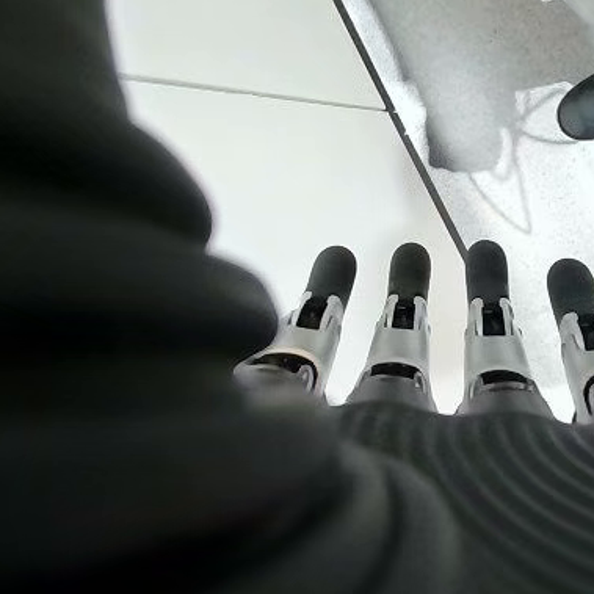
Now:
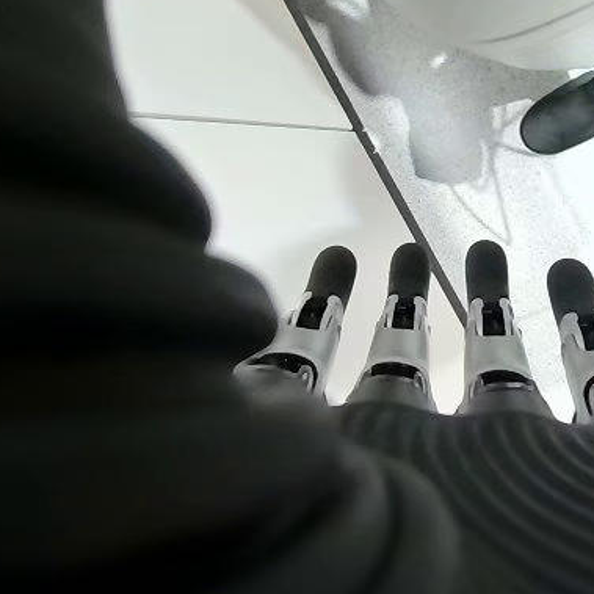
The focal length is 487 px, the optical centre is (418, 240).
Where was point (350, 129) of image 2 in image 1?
[382, 108]
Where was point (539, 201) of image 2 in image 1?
[573, 189]
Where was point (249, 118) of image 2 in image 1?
[288, 92]
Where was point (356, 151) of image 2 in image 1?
[385, 133]
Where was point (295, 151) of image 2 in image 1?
[331, 128]
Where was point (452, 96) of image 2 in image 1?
[487, 78]
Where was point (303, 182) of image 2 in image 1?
[338, 160]
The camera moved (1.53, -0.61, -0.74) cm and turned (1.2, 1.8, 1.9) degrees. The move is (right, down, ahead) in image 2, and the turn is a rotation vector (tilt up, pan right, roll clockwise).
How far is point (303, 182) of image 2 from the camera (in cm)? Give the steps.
Match in image 1: (338, 160)
Lens distortion: small
Corrected for the turn = (338, 160) rotated by (-1.2, -1.8, -1.9) degrees = (320, 173)
Parallax in x = 320 - 303 = 17 px
Pixels from centre = 320 - 418 = -98 px
Depth = (focal length × move right - pixels from centre × move ahead) / parallax = (487 × 1.53 - (-98) × (-0.74)) / 17 = (745.11 - 72.52) / 17 = 672.59 / 17 = 39.6 cm
